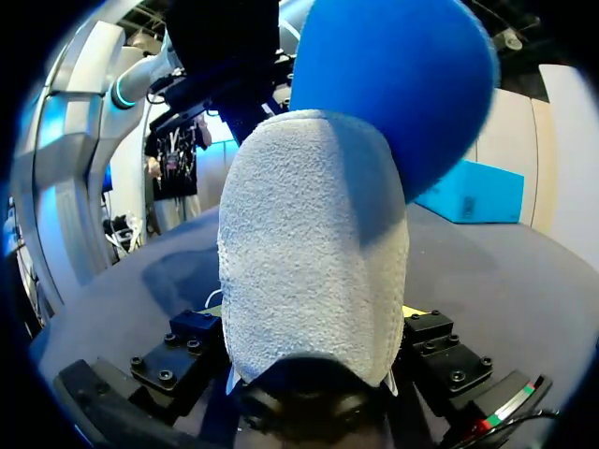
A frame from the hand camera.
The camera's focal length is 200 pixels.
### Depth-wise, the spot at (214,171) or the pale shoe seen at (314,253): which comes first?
the pale shoe seen at (314,253)

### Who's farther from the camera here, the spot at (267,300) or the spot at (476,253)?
the spot at (476,253)

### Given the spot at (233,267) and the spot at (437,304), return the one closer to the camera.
the spot at (233,267)

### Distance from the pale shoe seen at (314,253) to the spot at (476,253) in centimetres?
29.9 centimetres

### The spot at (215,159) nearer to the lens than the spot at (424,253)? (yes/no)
no

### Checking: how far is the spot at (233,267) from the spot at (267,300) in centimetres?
1.7 centimetres

